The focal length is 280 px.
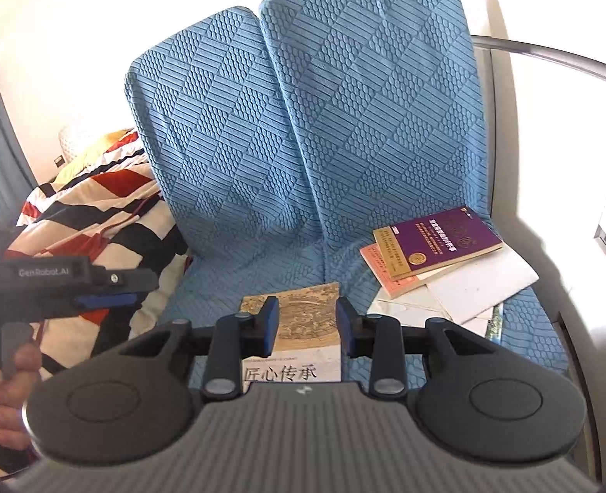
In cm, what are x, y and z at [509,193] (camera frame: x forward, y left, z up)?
(52.4, -46.9, 11.5)

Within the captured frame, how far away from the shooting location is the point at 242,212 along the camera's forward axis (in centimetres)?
61.2

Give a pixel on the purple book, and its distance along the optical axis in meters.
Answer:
[444,239], 0.465 meters

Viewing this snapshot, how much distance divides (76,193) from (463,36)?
0.980m

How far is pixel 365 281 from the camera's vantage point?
0.489 metres

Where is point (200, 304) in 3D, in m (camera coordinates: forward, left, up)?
(0.561, 0.209, -0.120)

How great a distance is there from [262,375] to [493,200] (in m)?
0.665

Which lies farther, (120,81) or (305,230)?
(120,81)

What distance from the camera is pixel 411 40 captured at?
0.353 meters

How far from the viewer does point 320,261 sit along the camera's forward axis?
55.8 centimetres

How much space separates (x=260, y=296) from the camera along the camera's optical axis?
20.59 inches

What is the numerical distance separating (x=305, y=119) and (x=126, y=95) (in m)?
0.411

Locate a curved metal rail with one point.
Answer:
[552, 53]

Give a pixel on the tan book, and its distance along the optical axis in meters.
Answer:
[301, 316], 0.462 meters

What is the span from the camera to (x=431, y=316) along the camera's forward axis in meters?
0.386

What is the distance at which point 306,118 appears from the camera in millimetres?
447

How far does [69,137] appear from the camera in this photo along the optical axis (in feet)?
5.283

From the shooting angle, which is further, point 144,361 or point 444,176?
point 444,176

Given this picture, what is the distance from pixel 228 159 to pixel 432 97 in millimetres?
400

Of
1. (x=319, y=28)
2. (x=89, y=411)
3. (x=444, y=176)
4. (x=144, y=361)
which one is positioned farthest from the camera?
(x=444, y=176)
